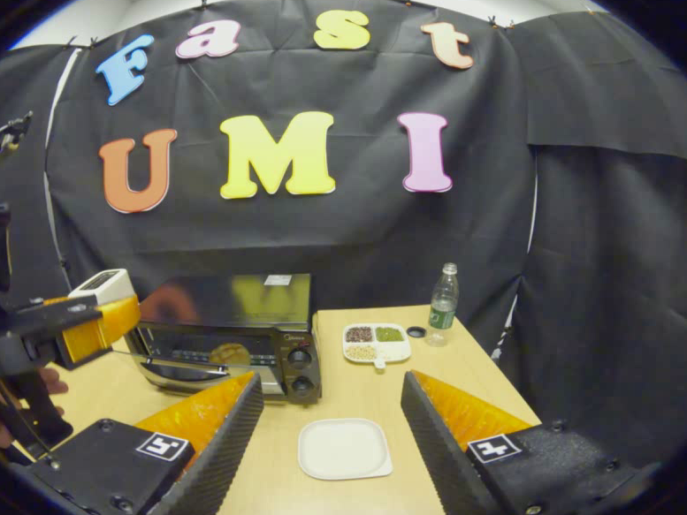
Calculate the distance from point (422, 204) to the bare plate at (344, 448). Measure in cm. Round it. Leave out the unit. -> 79
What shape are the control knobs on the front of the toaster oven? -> Round
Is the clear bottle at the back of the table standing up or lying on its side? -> Standing upright
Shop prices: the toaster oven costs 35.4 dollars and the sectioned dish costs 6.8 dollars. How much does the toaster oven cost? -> The toaster oven costs 35.4 dollars.
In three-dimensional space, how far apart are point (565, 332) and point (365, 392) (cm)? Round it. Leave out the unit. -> 75
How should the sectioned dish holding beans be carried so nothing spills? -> Keep it level and move slowly
